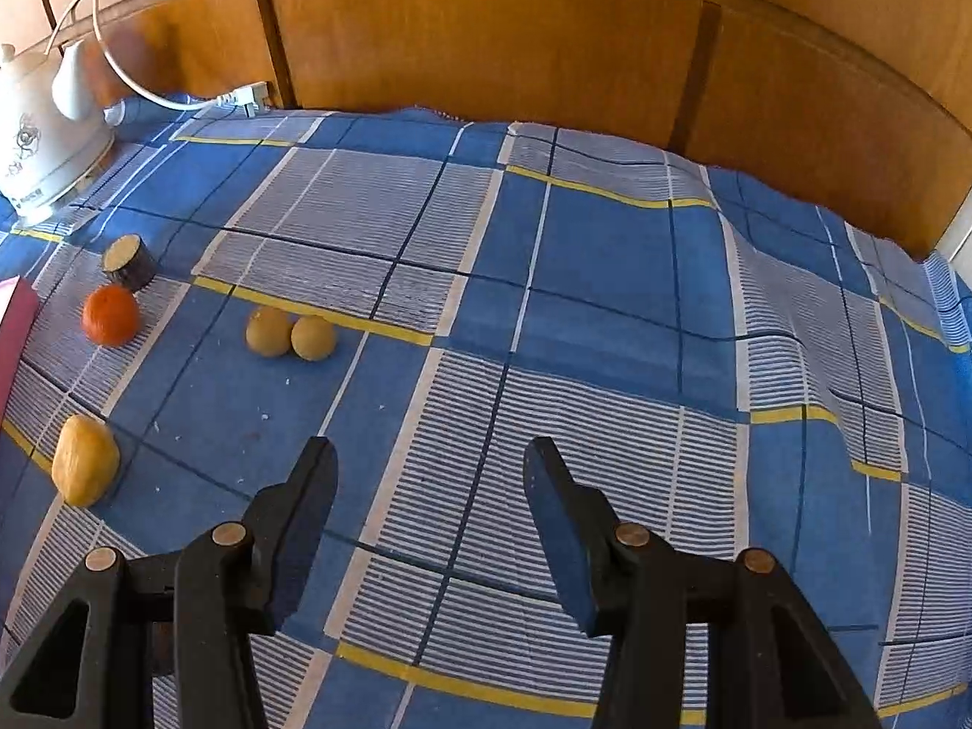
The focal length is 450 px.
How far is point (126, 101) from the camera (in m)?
0.45
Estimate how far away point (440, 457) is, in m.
0.20
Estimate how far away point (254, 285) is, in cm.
26.4
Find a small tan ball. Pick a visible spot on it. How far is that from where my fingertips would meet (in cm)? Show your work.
Where the fingertips would meet: at (433, 450), depth ≈ 12.9 cm
Small tan ball: at (314, 338), depth ≈ 22.2 cm
Ahead = object depth - fingertip depth = 22.2 - 12.9 = 9.3 cm
Right of the fingertips ≈ -5.9 cm
Down from the fingertips ≈ -3.1 cm
Straight-line distance = sqrt(ahead^2 + right^2 + down^2) = sqrt(9.3^2 + (-5.9)^2 + (-3.1)^2) = 11.4 cm
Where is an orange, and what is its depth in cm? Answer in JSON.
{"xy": [109, 321], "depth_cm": 22.1}
